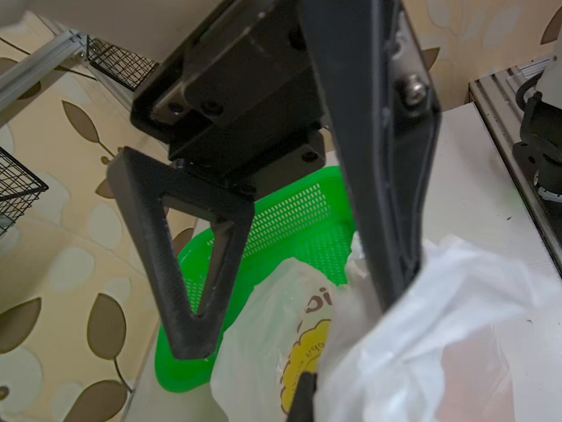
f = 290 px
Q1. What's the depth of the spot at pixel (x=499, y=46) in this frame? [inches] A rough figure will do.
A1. Its depth is about 21 inches.

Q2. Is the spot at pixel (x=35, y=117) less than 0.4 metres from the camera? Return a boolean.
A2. false

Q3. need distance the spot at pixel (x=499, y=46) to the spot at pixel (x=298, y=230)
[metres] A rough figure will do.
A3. Best guess: 0.53 metres.

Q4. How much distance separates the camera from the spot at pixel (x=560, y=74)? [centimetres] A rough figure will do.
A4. Depth: 26 centimetres.

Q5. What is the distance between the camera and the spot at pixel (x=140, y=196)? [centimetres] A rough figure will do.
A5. 11 centimetres, roughly.

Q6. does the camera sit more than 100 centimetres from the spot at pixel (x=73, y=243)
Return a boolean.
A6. false

